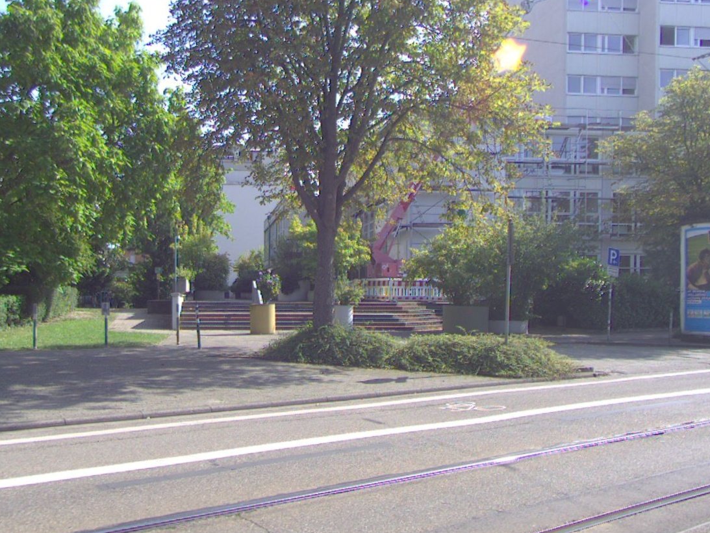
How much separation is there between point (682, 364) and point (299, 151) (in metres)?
9.52

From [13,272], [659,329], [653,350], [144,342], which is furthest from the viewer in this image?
[659,329]

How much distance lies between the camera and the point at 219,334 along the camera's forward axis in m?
17.8

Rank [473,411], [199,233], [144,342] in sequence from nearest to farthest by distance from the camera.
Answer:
[473,411] → [144,342] → [199,233]

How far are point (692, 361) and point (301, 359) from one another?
942cm

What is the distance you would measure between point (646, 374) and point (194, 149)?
34.7 ft

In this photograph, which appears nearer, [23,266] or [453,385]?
[453,385]

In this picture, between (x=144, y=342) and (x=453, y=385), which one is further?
(x=144, y=342)

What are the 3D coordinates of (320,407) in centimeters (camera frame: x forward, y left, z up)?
(859, 48, -182)

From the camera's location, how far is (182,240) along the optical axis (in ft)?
105

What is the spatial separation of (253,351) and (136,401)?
18.2 ft

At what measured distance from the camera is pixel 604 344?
19.7 metres

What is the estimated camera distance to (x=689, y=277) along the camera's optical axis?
77.2 ft

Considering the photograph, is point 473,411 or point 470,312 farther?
point 470,312

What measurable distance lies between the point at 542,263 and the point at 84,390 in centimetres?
1900

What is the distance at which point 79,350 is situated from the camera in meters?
12.7

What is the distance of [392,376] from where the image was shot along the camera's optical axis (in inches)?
452

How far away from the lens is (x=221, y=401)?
8.70m

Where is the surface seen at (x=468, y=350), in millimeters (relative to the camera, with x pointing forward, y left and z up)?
(13366, -2216, -1643)

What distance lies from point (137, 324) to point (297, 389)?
13.6 metres

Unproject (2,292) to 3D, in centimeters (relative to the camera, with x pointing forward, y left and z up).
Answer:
(1837, 1087, -74)

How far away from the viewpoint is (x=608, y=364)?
49.6ft

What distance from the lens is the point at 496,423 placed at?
7718 mm
